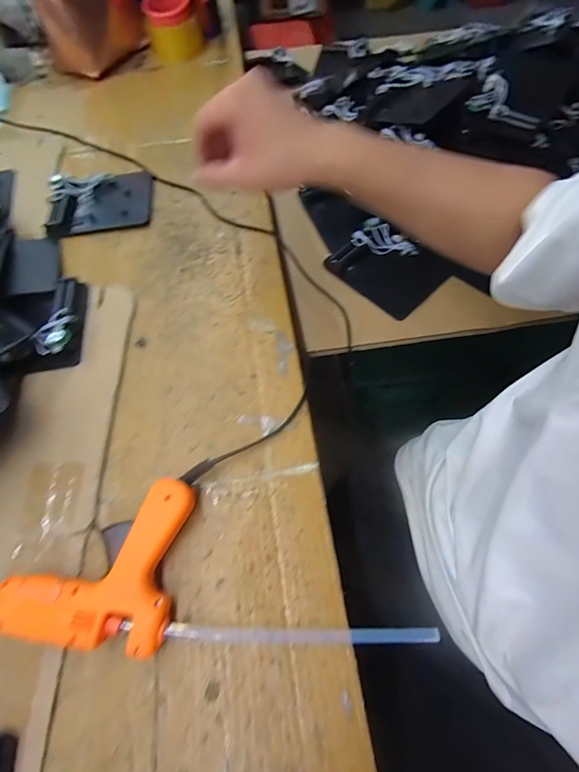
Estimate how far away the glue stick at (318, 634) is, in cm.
24.6
